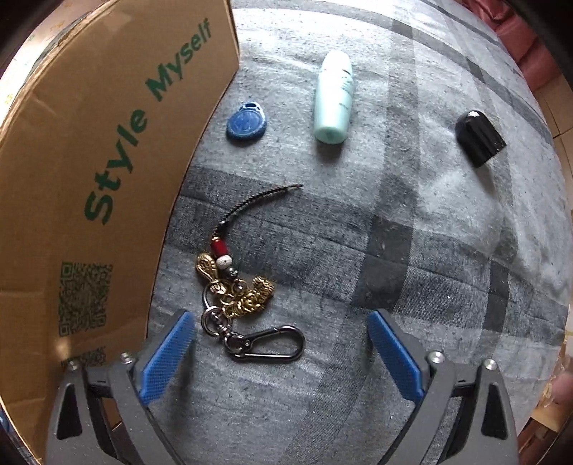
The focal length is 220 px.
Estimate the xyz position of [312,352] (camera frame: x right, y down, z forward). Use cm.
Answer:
(1.7, 5.8, 11.2)

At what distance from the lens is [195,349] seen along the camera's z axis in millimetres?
115

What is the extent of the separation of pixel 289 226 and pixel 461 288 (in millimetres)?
119

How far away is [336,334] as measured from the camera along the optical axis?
0.112 metres

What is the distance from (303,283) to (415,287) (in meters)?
0.067

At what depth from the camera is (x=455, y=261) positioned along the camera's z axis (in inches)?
4.29

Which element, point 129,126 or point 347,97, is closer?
point 129,126

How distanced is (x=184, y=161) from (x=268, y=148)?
53mm

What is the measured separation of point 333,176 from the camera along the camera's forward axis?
0.396ft

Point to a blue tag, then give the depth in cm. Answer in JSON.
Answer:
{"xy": [246, 123], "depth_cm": 12.4}

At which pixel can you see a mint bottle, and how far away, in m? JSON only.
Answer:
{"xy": [333, 98], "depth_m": 0.108}

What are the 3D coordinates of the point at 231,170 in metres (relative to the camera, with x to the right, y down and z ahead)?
(-0.031, -0.047, 0.125)

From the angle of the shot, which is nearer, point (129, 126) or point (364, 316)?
point (129, 126)

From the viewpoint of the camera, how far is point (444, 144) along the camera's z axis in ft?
0.389

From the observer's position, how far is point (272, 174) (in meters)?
0.123

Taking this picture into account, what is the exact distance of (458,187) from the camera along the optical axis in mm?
114

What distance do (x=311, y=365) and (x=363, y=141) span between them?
0.456ft

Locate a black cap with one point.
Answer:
[480, 138]

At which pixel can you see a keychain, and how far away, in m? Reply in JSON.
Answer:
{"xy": [244, 297], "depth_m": 0.117}

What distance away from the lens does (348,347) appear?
0.363 ft

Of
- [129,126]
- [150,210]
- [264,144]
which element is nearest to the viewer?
[129,126]
